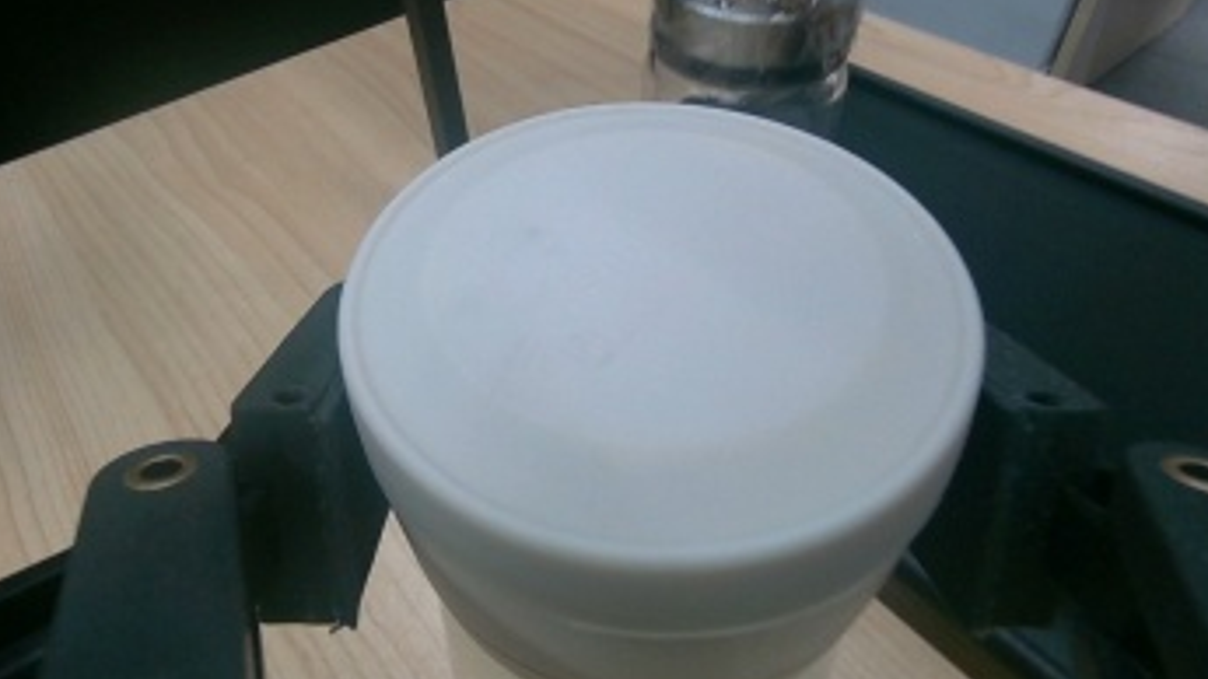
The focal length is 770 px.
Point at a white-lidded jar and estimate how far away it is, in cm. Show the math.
Pixel: (660, 320)
Endpoints: (351, 397), (975, 397)
Size in the image = 975 - 351 = 624 px
True size: about 5.3 cm
Distance = focal length * true size / size in the image = 770 * 5.3 / 624 = 6.5 cm
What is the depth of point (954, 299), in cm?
7.1
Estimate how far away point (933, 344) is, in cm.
6.8
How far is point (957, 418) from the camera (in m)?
0.063
